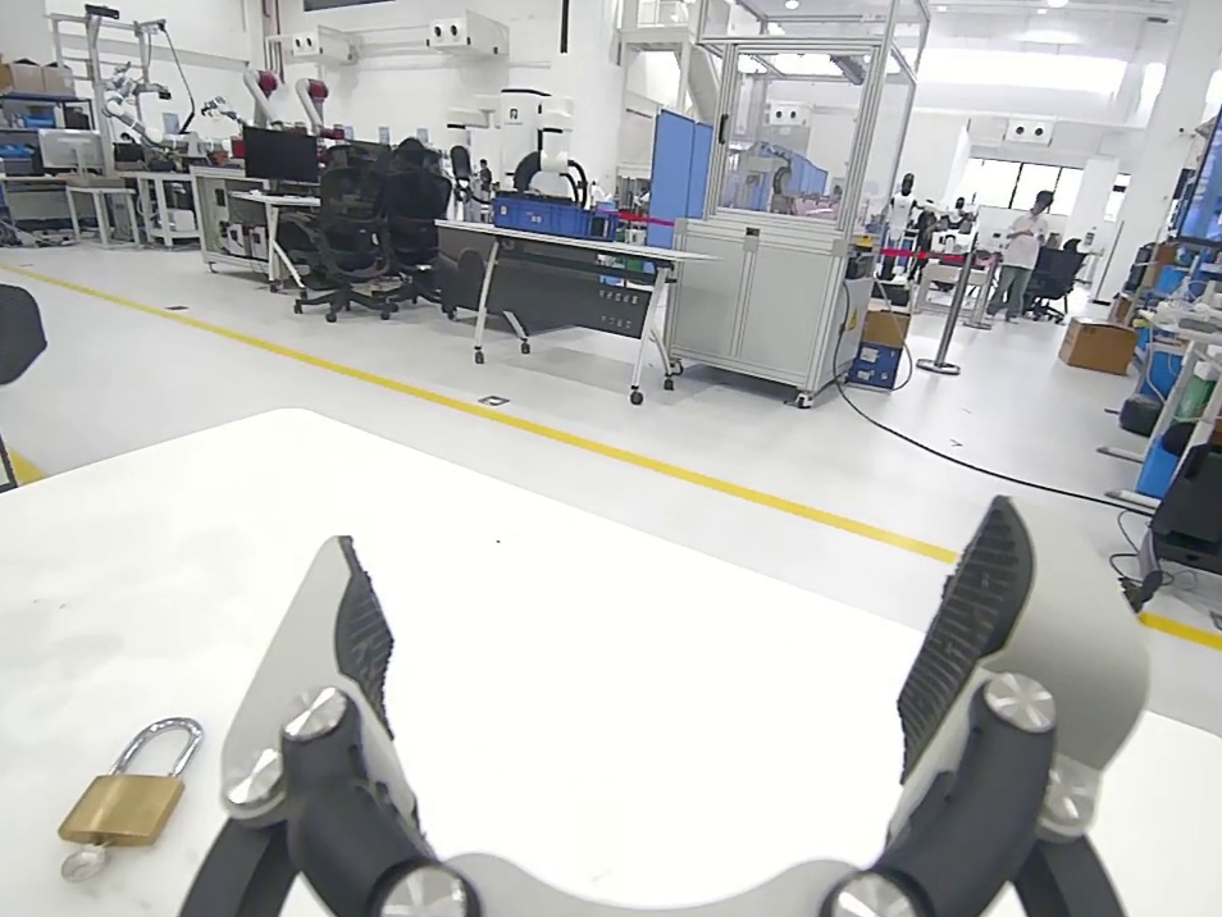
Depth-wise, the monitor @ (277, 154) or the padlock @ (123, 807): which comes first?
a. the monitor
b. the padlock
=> b
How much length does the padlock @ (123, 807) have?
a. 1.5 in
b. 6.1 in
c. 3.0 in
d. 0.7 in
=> c
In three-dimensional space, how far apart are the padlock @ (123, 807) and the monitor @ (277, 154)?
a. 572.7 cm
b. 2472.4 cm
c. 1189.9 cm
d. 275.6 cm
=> a
